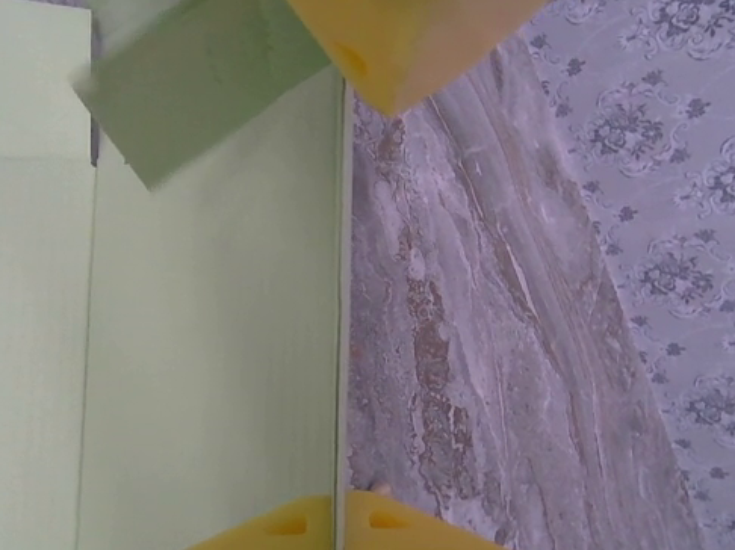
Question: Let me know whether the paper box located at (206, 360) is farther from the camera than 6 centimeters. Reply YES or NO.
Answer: YES

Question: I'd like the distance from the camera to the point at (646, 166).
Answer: 44.0 centimeters from the camera.

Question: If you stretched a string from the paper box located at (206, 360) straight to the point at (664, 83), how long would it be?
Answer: Approximately 39.1 centimeters.

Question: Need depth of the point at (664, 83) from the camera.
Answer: It's about 41.2 centimeters away.

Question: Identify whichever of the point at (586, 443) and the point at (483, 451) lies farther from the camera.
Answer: The more distant is the point at (586, 443).

